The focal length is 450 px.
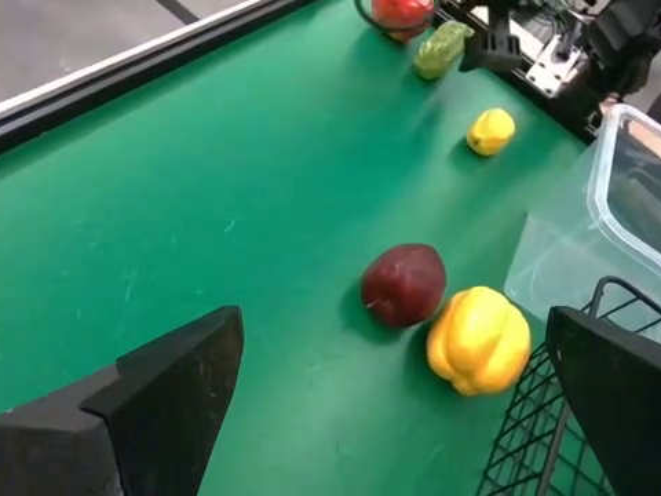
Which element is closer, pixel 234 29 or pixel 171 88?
pixel 171 88

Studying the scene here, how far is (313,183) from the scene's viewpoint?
0.45 metres

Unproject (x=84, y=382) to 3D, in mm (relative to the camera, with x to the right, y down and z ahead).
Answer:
(-38, 21, 70)

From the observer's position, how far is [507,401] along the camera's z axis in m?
0.39

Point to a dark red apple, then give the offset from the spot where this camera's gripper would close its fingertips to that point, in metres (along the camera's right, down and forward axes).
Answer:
(405, 284), offset (0.041, 0.008, 0.236)

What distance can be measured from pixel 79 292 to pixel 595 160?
0.42m

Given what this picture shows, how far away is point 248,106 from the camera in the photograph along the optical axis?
0.47 meters

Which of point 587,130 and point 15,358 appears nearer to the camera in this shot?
point 15,358

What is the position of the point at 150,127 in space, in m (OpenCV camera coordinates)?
(-0.165, -0.111, 0.421)

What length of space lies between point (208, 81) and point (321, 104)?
122mm

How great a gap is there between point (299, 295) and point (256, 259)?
0.05m

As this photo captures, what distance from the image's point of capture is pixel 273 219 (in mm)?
411

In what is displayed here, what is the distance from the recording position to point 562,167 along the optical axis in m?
0.59

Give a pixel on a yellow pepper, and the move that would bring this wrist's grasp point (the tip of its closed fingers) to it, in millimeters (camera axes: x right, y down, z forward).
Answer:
(479,342), offset (95, 51, 220)

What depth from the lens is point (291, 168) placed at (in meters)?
0.45

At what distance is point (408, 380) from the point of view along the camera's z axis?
37.0 centimetres

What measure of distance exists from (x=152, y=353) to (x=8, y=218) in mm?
336

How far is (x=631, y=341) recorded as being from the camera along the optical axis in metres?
0.08
